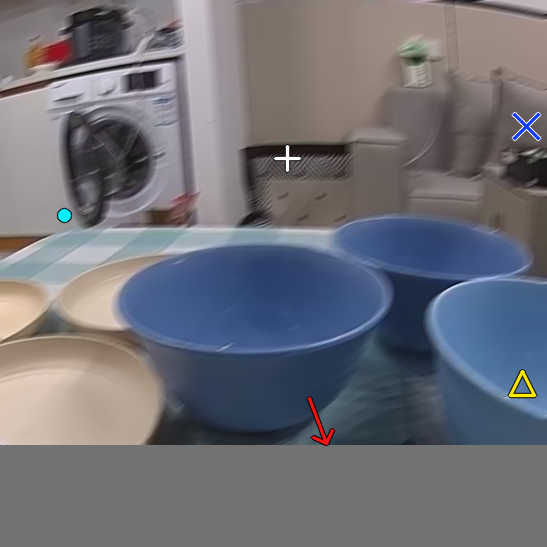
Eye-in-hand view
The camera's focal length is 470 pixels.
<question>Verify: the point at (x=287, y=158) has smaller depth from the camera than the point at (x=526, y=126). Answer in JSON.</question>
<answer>{"answer": false}</answer>
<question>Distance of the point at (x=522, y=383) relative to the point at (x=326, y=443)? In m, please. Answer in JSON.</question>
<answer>{"answer_m": 0.14}</answer>
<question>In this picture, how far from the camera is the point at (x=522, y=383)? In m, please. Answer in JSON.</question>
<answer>{"answer_m": 0.27}</answer>
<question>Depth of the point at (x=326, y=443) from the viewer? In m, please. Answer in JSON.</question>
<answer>{"answer_m": 0.26}</answer>
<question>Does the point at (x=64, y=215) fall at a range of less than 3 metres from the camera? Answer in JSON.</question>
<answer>{"answer": true}</answer>
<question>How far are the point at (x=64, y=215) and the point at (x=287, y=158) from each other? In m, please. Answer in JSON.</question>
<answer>{"answer_m": 1.15}</answer>
